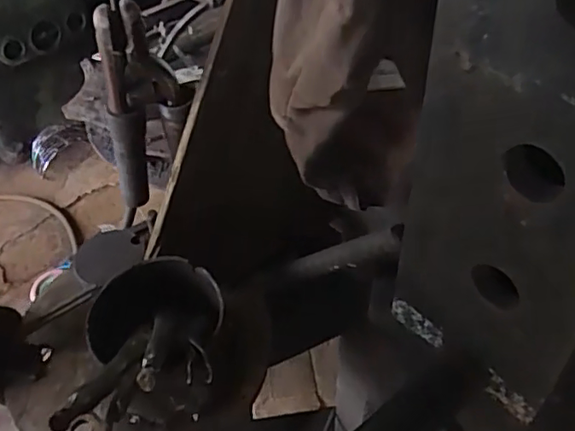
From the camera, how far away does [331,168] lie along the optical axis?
0.469 metres

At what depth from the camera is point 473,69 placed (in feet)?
0.969

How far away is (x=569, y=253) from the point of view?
1.011 feet

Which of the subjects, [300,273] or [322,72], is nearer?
[322,72]

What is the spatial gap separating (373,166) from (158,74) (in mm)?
221

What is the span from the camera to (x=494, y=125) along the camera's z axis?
0.303 metres

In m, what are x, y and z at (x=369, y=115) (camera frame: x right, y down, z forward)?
(0.058, -0.073, 0.424)

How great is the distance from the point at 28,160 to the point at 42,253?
0.429m

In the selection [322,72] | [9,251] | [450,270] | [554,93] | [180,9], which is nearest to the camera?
[554,93]

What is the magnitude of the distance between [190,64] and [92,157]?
4.181ft

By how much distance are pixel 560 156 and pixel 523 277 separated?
9.0 centimetres

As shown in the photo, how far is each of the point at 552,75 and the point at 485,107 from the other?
0.148 ft

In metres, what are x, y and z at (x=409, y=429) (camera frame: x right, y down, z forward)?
(0.075, 0.134, 0.386)

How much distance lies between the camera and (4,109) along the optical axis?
203.8 centimetres

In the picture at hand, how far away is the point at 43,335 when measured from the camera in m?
0.535

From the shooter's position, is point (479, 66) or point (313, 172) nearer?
point (479, 66)

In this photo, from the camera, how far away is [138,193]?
63.6 cm

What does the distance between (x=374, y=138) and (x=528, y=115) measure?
16.2 cm

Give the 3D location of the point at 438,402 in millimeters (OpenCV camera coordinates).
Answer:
(96, 120, 395)

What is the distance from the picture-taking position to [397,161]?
0.443 m

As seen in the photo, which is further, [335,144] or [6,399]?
[6,399]

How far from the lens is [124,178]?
61.9 centimetres

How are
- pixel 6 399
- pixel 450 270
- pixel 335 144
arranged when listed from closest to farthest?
pixel 450 270 < pixel 335 144 < pixel 6 399
